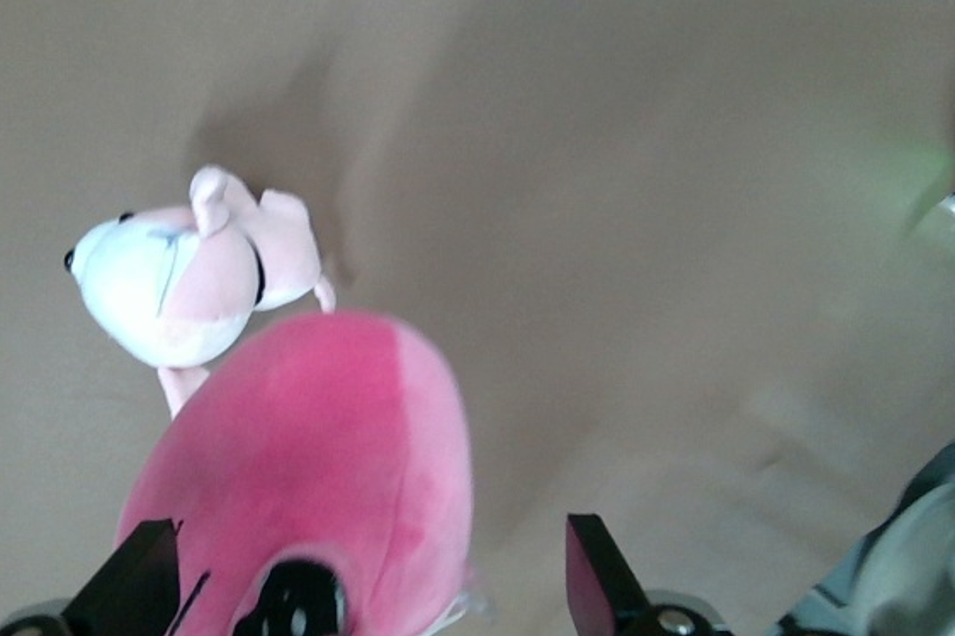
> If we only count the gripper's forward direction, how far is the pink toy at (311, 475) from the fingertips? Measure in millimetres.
22
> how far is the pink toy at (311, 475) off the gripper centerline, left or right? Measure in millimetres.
18 to the left
